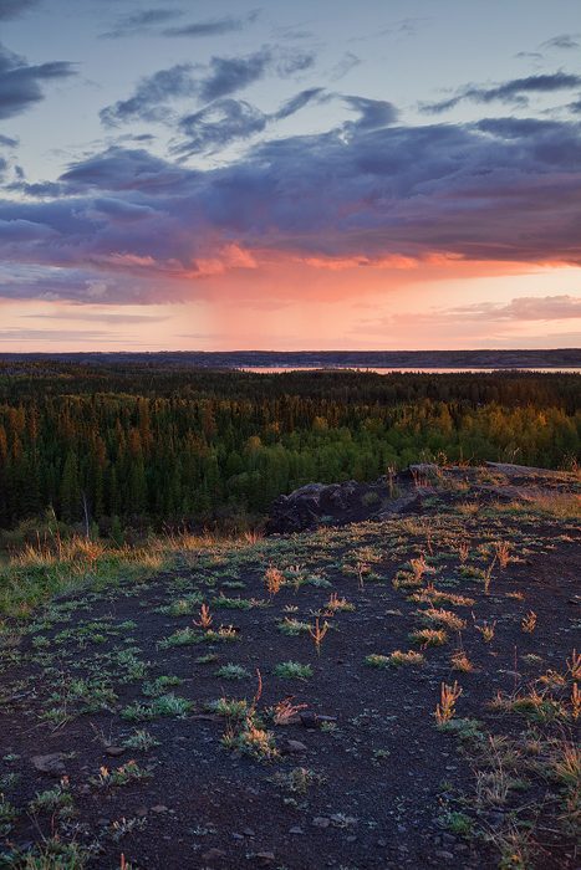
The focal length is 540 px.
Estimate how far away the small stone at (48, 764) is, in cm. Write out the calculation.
Endpoints: (30, 759), (65, 759)
Physical span ≈ 32.8 cm
Apparent span = 65 − 30 = 35 px
Distance = focal length × physical span / apparent span = 540 × 32.8 / 35 = 506.1 cm
